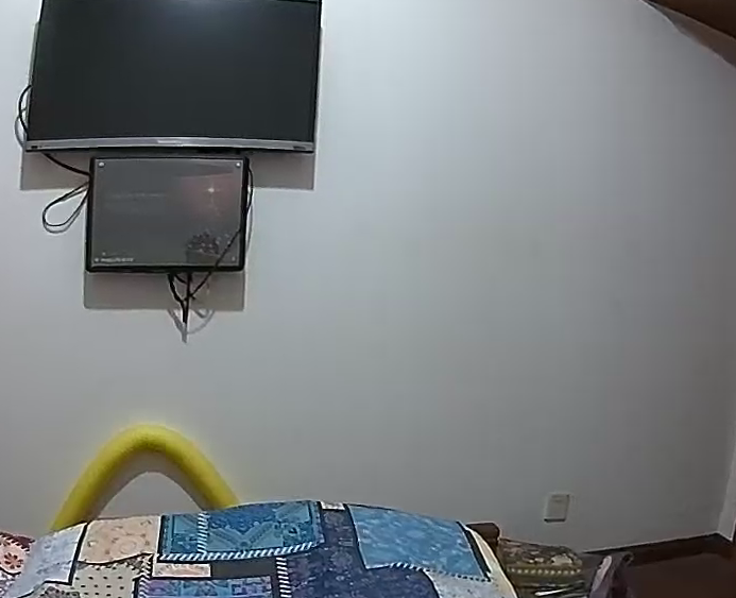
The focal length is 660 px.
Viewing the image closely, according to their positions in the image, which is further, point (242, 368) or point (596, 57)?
point (596, 57)

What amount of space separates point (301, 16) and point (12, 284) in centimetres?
102.6

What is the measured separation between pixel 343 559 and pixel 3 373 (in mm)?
1143

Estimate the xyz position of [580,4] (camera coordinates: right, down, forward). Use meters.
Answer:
(0.696, -1.015, 1.955)

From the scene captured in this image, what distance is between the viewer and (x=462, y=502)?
1.935 meters

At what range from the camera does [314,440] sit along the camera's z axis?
1.786 meters

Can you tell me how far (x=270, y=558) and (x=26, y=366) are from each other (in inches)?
39.75

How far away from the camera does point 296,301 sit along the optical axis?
1.752 metres

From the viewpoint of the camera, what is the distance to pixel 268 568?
2.928 ft

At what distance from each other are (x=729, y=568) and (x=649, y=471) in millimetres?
555

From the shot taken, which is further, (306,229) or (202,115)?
(306,229)

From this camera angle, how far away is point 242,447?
67.98 inches

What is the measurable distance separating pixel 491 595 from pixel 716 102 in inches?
82.60

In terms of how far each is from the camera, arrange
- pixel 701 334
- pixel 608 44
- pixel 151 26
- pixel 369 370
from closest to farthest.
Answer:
pixel 151 26 < pixel 369 370 < pixel 608 44 < pixel 701 334

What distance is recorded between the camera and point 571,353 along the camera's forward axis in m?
2.007

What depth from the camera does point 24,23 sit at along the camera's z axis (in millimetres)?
1498

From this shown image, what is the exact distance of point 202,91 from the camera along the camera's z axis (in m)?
1.576

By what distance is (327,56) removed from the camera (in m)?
1.736

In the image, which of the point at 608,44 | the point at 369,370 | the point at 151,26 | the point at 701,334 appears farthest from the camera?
the point at 701,334

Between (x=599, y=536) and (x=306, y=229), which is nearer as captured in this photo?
(x=306, y=229)

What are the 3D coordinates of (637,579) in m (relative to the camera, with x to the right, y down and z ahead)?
(1.003, 0.968, 2.072)

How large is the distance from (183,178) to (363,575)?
109.6cm

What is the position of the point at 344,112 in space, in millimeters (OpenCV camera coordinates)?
(-59, -521, 1758)
